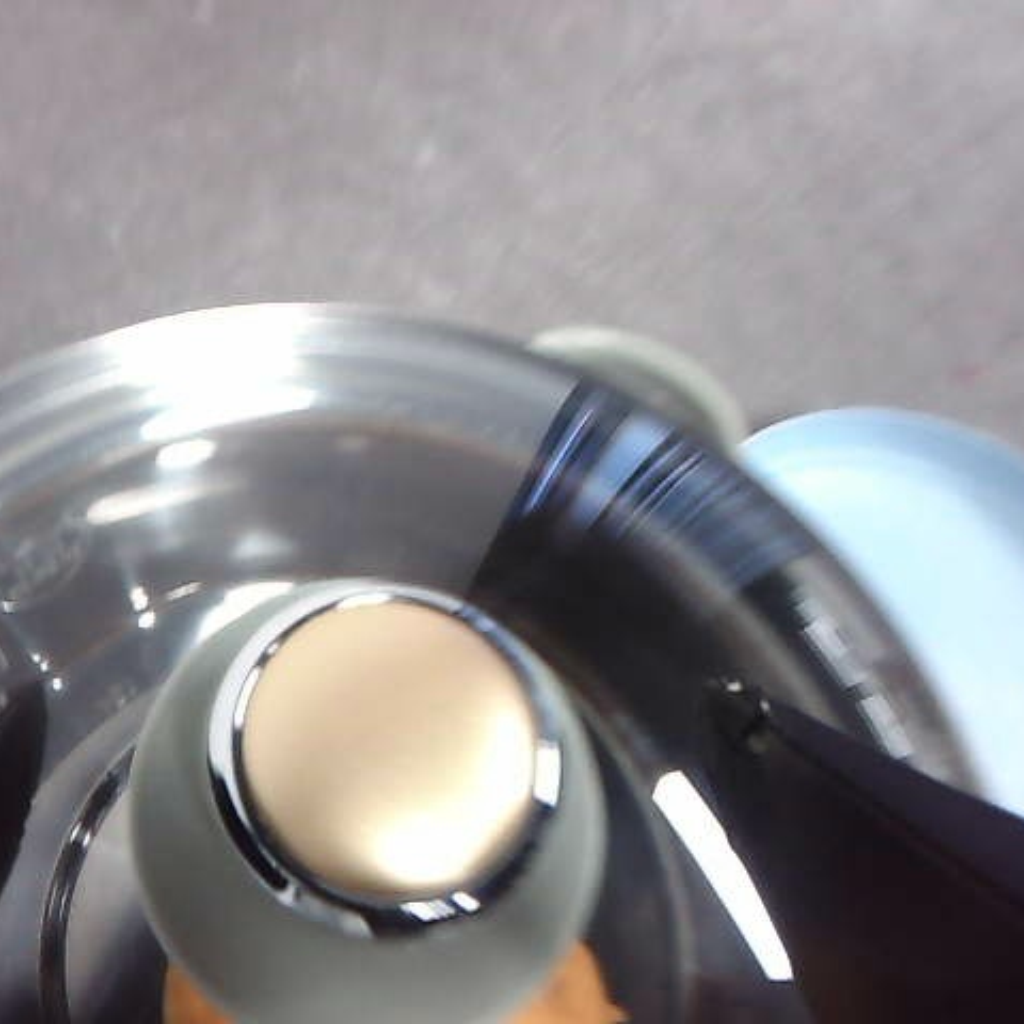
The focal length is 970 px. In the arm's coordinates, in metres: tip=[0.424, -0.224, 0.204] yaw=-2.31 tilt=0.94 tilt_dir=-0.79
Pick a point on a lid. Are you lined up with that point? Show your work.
Lid: pixel (73, 523)
Where the gripper would land if lowered straight down: (375, 709)
Gap right in the picture ≈ -0.063 m
Gap up in the picture ≈ 0.068 m
Picture right, in the arm's axes = (cos(yaw), sin(yaw)) = (cos(-2.31), sin(-2.31)) = (-0.674, -0.739)
Picture up, in the arm's axes = (-sin(yaw), cos(yaw)) = (0.739, -0.674)
Move = gap right * picture right + gap up * picture up = -0.063 * (-0.674, -0.739) + 0.068 * (0.739, -0.674) = (0.093, 0.001) m
Target = tip + move = (0.424, -0.224) + (0.093, 0.001) = (0.517, -0.223) m
Length of the move = sqrt(0.093^2 + 0.001^2) = 0.093 m
Lined up (within 0.02 m)? 0.093 >= 0.02, so no
